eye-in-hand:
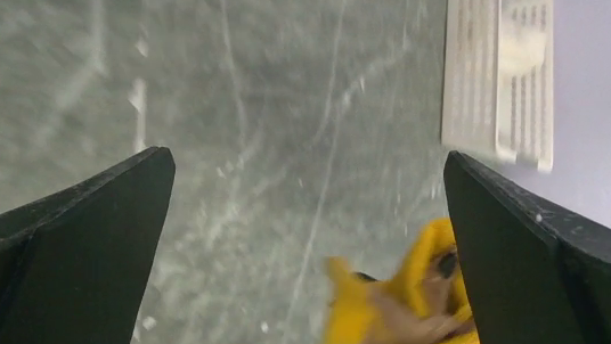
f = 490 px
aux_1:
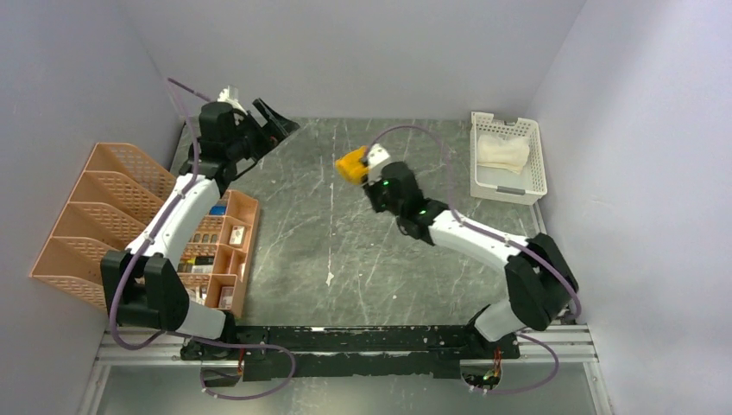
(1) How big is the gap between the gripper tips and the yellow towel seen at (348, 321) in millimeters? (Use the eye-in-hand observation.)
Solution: 90 millimeters in a straight line.
